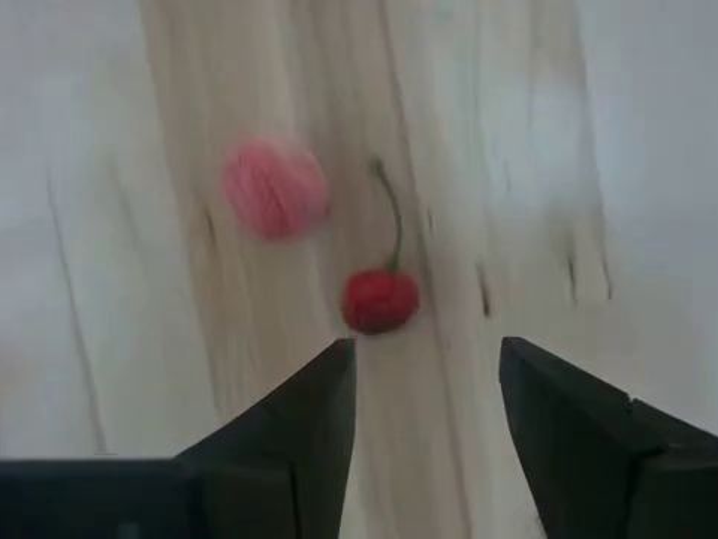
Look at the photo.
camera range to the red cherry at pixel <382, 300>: 14.0 cm.
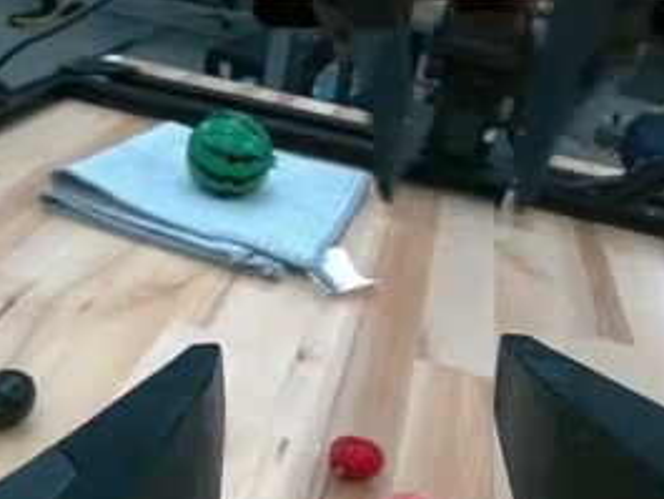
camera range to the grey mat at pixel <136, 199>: 53.3 cm.
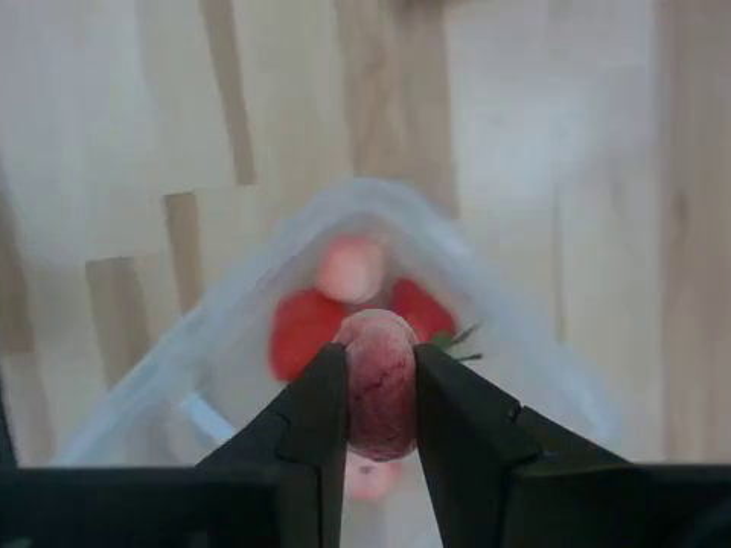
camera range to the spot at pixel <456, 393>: 7.9 cm.
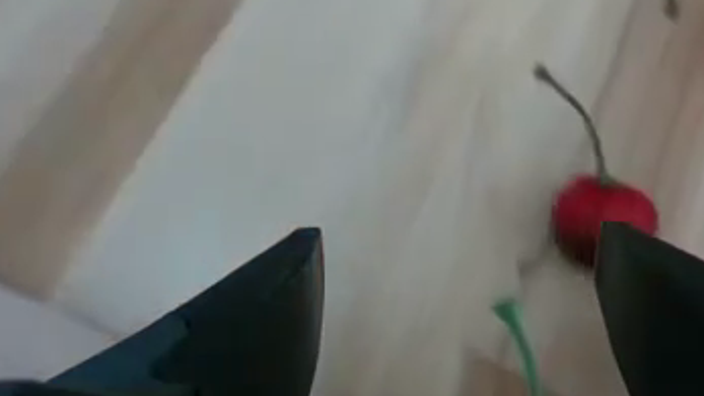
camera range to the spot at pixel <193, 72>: 16.9 cm.
